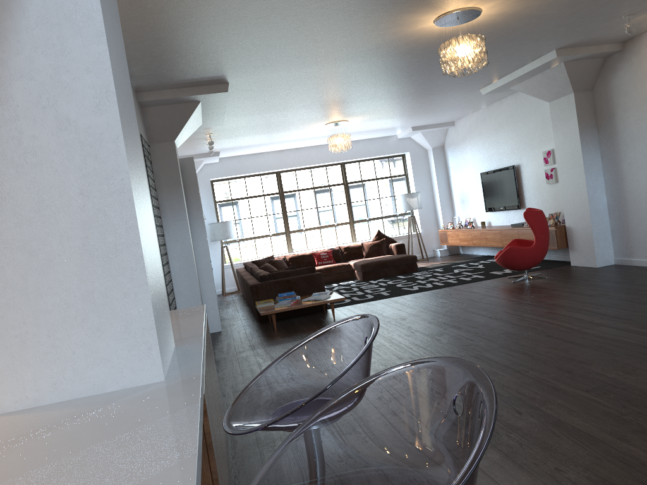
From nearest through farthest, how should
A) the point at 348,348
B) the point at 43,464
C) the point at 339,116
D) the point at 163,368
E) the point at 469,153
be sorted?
1. the point at 43,464
2. the point at 348,348
3. the point at 163,368
4. the point at 339,116
5. the point at 469,153

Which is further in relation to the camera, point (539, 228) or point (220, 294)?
point (220, 294)

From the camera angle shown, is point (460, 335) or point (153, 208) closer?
point (460, 335)

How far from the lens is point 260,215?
13.0 metres

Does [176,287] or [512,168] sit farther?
[512,168]

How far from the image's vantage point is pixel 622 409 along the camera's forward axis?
3.15 m

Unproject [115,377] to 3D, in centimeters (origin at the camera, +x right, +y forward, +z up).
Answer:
(-69, 187, -45)

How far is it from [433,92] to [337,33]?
3907 mm

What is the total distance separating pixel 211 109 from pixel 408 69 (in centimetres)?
252

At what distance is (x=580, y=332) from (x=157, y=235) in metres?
4.19

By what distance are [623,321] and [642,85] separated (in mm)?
3753

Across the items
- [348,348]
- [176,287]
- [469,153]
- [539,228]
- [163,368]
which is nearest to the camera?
[348,348]

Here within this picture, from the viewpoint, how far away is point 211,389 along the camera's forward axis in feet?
8.42

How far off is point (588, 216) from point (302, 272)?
13.9 ft

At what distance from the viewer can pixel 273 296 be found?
7.88 meters

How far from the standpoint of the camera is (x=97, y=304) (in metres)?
1.85

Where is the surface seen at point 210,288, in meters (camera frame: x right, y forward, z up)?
(-1.55, 7.66, -0.63)

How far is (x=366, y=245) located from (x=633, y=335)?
24.8 feet

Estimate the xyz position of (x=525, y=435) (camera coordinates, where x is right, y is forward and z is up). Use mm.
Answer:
(1085, 3012, -1037)

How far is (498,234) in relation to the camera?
10.4 m

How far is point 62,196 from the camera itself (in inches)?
71.8

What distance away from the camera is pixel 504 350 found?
4673 millimetres

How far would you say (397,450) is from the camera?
1.15 meters
